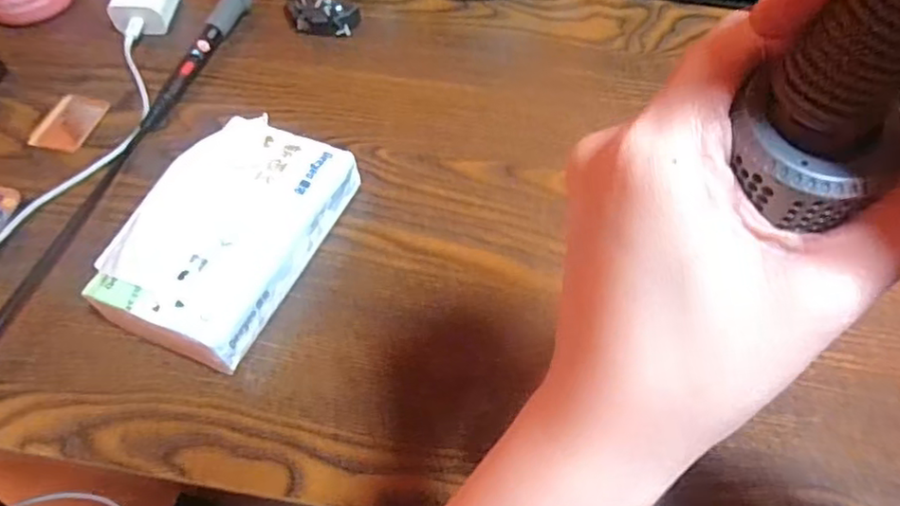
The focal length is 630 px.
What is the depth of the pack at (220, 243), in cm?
38.4
